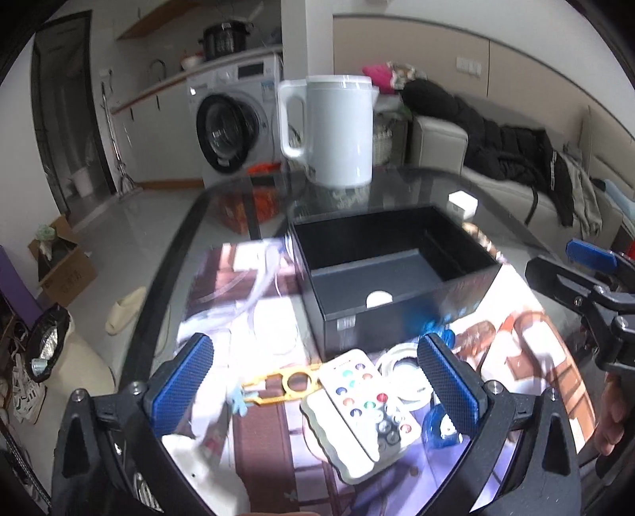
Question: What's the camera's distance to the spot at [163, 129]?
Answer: Approximately 133.0 cm

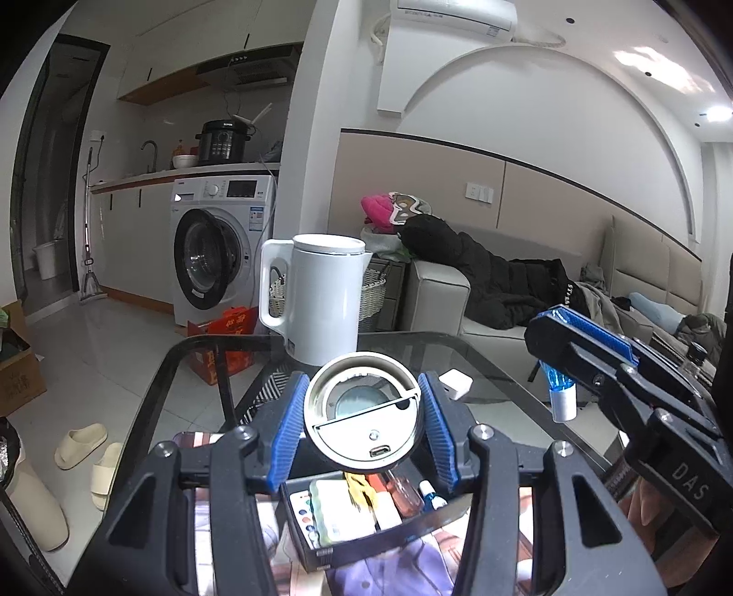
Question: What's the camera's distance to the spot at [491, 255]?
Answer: Approximately 132.1 cm

